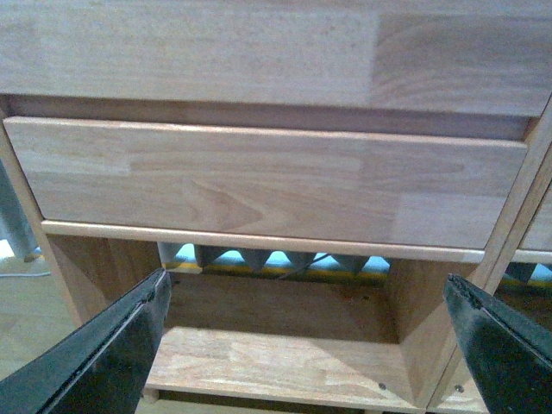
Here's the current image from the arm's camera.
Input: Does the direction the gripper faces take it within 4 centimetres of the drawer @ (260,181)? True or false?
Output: False.
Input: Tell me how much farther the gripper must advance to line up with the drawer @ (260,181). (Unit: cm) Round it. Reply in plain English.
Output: Measured along the approach axis, the fingertips are short of the drawer @ (260,181) by 27 centimetres.
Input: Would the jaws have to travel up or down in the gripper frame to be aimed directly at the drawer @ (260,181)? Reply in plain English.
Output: In the gripper's frame, the vertical direction toward the drawer @ (260,181) is down.
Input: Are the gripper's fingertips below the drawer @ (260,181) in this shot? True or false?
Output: True.
